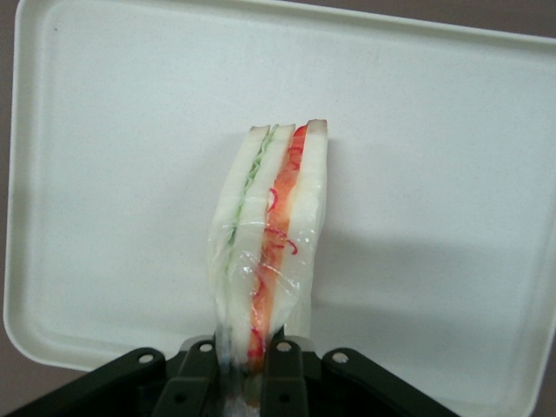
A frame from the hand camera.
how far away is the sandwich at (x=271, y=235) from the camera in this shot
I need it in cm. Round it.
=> 14 cm
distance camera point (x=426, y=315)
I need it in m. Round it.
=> 0.24 m
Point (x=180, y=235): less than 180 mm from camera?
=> nope
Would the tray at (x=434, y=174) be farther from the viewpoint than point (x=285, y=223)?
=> yep
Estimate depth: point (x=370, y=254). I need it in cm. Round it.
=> 23 cm
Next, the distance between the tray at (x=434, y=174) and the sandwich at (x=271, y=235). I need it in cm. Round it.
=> 14 cm
